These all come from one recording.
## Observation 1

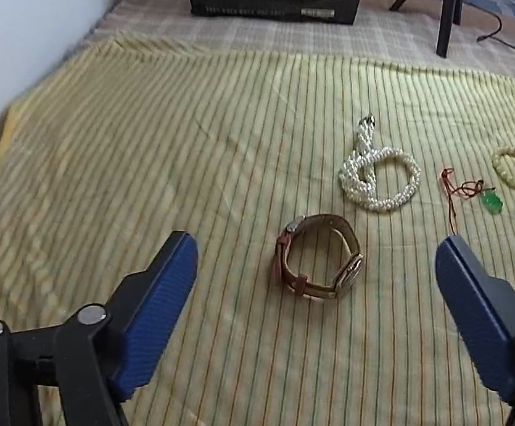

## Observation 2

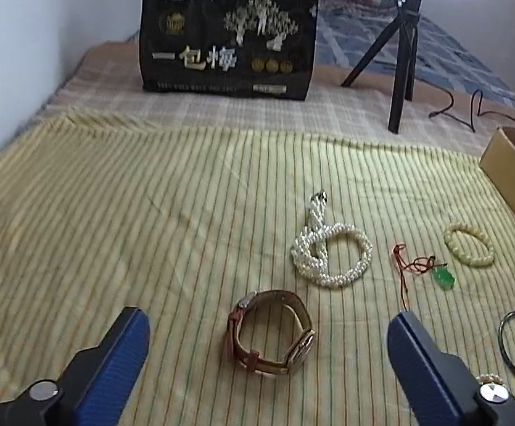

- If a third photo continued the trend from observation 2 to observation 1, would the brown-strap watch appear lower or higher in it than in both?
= higher
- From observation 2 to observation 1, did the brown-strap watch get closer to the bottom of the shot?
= no
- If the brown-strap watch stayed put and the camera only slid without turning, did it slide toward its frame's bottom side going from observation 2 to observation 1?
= yes
